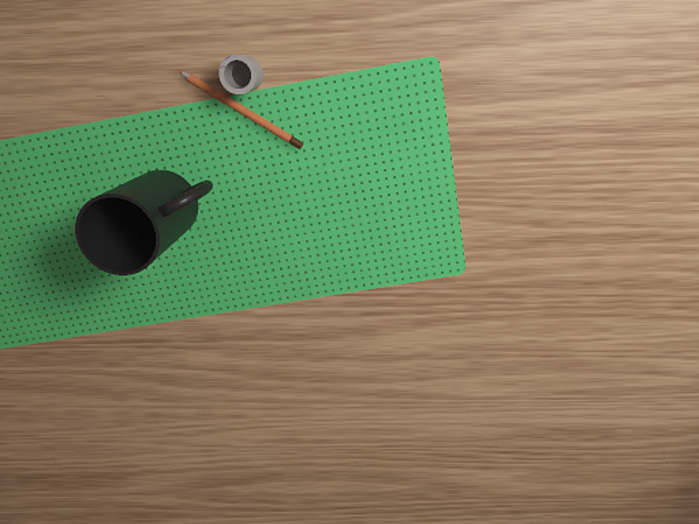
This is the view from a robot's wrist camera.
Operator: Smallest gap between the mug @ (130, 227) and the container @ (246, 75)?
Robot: 7.8 centimetres
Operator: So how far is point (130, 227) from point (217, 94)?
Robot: 15.1 centimetres
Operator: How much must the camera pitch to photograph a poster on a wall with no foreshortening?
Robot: 71 deg
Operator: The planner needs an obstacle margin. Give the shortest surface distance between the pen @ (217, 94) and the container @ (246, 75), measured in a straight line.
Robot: 1.0 centimetres
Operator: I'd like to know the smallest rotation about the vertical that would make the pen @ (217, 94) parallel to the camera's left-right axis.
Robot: 31 deg
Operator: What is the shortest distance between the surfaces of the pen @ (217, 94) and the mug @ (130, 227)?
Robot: 6.9 centimetres
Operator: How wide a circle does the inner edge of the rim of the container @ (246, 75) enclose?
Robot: 2.3 centimetres
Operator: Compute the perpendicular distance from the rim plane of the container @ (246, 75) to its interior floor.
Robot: 2.9 centimetres
